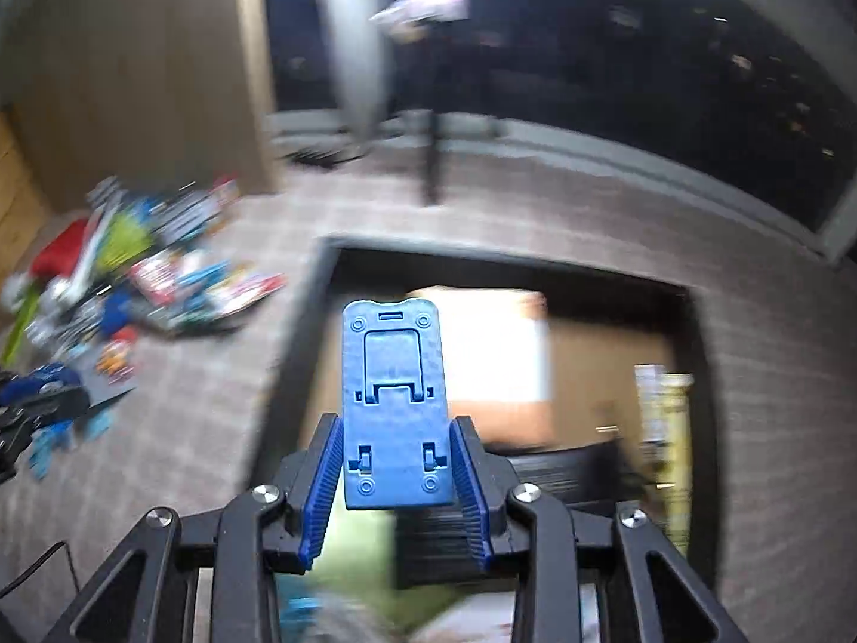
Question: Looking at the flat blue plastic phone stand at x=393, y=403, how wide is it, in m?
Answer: ~0.037 m

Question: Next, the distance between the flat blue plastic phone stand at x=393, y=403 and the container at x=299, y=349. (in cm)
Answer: ~12.7 cm

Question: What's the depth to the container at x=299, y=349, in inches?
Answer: ~9.3 in

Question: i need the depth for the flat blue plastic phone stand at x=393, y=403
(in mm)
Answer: ~127 mm

